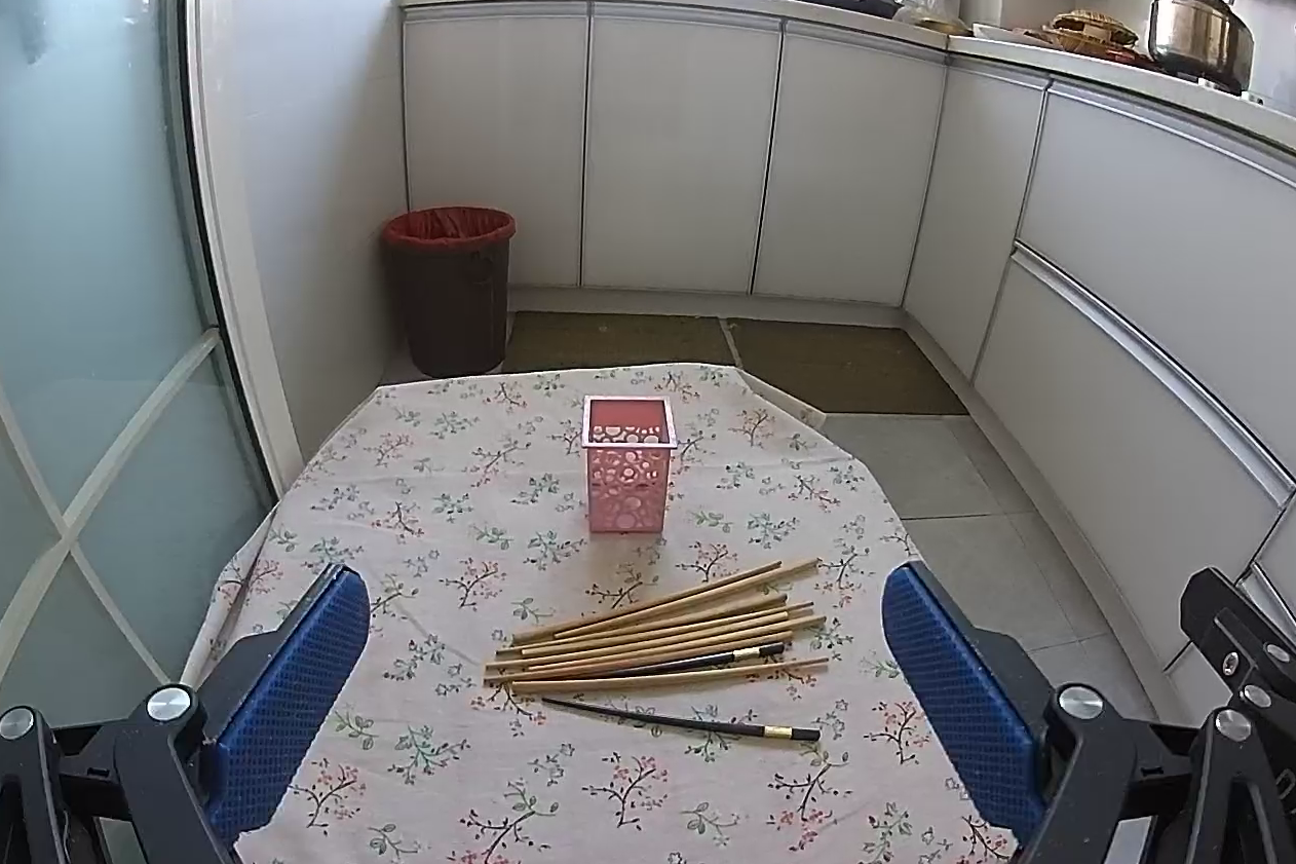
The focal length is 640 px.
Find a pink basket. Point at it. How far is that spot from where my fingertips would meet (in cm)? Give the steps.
Where the fingertips would meet: pixel (628, 561), depth ≈ 13.1 cm
Pink basket: pixel (638, 453), depth ≈ 51.3 cm
Ahead = object depth - fingertip depth = 51.3 - 13.1 = 38.2 cm
Right of the fingertips ≈ 0.7 cm
Down from the fingertips ≈ 1.2 cm
Distance = sqrt(ahead^2 + right^2 + down^2) = sqrt(38.2^2 + 0.7^2 + 1.2^2) = 38.2 cm
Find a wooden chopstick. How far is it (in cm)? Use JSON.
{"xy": [814, 663], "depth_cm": 44.5}
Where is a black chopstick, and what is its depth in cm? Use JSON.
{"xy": [649, 718], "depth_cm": 40.0}
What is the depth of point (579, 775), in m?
0.36
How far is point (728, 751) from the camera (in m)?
0.38
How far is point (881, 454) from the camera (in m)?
1.11
